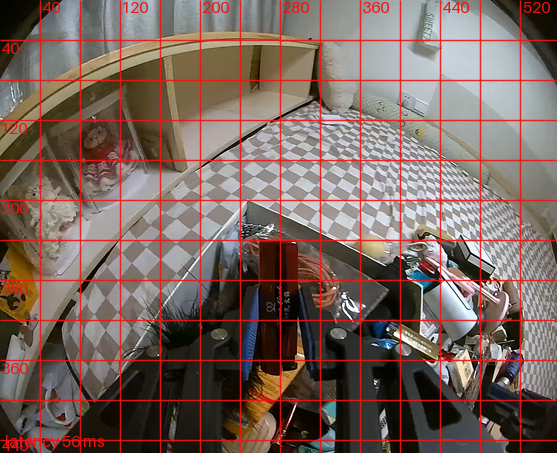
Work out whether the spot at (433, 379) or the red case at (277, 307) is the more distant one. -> The red case at (277, 307)
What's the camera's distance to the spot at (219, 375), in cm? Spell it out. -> Six centimetres
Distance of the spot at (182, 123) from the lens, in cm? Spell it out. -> Fifty-five centimetres
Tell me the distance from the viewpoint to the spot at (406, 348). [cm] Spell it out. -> Six centimetres
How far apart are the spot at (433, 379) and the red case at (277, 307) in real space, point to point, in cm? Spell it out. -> Nine centimetres
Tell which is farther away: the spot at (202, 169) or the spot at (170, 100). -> The spot at (202, 169)
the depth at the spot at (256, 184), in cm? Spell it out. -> Forty-four centimetres
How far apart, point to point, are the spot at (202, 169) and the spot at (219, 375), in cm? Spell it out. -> Forty-five centimetres
